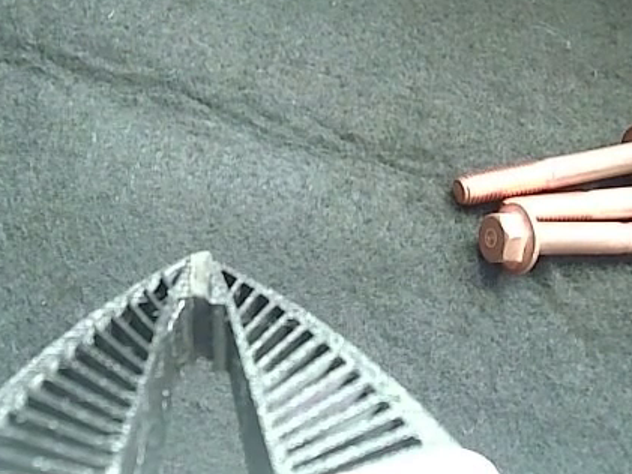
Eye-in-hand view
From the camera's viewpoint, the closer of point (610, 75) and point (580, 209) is point (580, 209).
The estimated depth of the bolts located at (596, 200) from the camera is 20.9 cm.
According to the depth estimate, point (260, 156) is 18.7 cm from the camera.
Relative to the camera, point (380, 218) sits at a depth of 19.4 cm.
